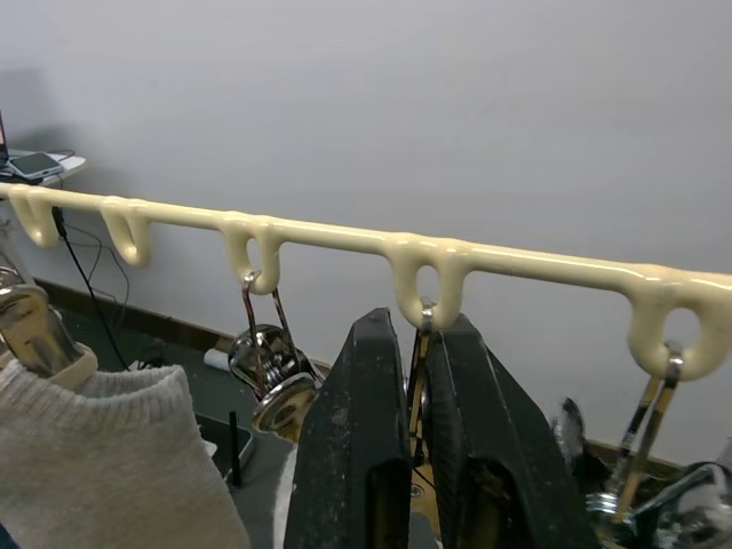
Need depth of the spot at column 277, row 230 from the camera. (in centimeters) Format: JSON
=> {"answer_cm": 9.9}
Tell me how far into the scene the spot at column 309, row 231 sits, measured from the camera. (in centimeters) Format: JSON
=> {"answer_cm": 9.7}
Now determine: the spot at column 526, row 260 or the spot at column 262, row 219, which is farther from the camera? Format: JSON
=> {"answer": "spot at column 262, row 219"}
